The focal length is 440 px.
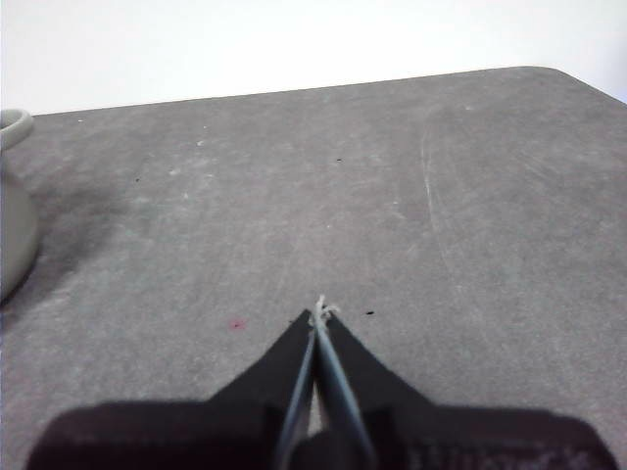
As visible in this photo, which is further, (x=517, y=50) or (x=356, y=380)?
(x=517, y=50)

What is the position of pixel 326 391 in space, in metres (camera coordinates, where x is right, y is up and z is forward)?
(0.001, -0.038, 0.108)

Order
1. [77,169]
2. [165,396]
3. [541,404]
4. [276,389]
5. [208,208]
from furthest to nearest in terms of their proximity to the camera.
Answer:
1. [77,169]
2. [208,208]
3. [165,396]
4. [541,404]
5. [276,389]

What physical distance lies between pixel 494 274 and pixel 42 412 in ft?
0.966

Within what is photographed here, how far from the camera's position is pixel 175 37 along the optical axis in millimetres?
659

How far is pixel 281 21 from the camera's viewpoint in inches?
25.79

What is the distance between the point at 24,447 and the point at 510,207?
380mm

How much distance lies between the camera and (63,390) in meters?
0.258

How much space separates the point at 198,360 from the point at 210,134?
0.384 metres

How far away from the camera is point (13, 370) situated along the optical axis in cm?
27.2

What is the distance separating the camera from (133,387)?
256 millimetres

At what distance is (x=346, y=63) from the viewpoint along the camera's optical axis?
69.7 cm

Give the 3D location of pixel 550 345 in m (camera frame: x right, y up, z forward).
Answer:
(0.134, -0.065, 0.259)

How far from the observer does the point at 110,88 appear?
0.694 meters

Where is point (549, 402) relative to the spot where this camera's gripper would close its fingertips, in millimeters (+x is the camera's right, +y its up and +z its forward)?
(118, -62, 96)

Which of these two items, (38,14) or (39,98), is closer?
(38,14)

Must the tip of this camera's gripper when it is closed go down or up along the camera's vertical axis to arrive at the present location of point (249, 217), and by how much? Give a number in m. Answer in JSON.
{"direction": "up", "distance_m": 0.040}

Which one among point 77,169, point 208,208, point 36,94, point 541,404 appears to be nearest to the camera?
point 541,404

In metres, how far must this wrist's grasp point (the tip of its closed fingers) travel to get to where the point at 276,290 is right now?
0.187

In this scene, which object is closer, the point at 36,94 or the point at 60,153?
the point at 60,153

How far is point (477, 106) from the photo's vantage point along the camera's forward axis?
0.596 metres

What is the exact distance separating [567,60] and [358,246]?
1.940 feet

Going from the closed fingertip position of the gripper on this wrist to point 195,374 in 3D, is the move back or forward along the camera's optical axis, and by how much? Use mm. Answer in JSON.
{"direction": "forward", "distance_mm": 127}

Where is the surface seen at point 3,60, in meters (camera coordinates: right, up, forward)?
(-0.476, 0.260, 0.659)

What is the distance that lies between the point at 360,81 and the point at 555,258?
19.12 inches

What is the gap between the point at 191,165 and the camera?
506 mm

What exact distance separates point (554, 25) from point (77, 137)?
0.721 m
